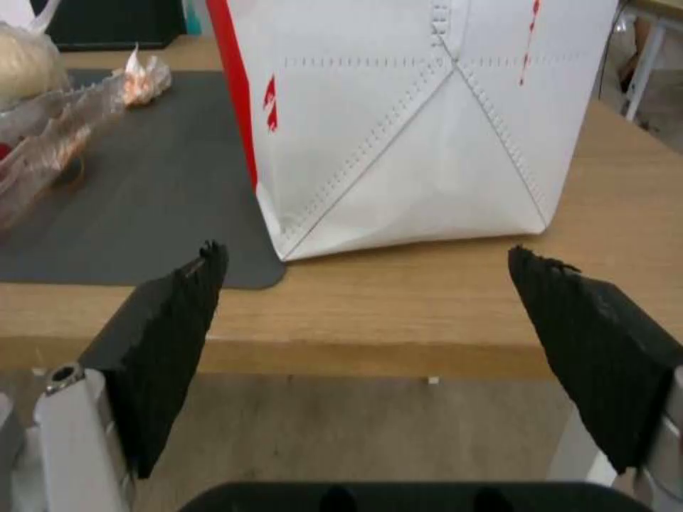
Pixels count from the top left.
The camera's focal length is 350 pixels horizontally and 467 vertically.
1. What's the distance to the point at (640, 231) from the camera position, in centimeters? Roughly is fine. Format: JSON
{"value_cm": 28}
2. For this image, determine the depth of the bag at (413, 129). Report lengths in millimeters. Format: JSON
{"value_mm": 204}
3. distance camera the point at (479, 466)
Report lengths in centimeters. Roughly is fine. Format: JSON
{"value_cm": 92}
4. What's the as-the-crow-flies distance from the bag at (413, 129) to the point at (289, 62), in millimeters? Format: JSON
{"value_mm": 76}
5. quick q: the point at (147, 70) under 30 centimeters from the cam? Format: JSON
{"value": false}
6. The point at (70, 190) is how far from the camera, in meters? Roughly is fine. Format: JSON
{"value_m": 0.31}
